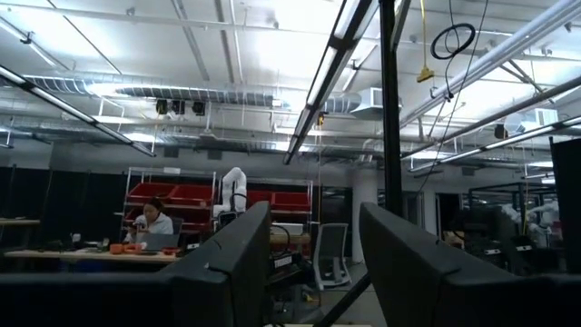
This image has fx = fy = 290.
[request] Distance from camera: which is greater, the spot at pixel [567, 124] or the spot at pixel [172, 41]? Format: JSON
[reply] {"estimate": "spot at pixel [567, 124]"}
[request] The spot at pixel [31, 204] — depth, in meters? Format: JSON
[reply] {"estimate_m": 3.51}
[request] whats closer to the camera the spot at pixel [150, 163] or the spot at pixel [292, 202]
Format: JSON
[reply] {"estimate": "spot at pixel [292, 202]"}
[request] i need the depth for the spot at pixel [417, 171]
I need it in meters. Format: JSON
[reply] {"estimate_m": 5.27}
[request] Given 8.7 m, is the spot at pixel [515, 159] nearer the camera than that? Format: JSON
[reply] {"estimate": true}
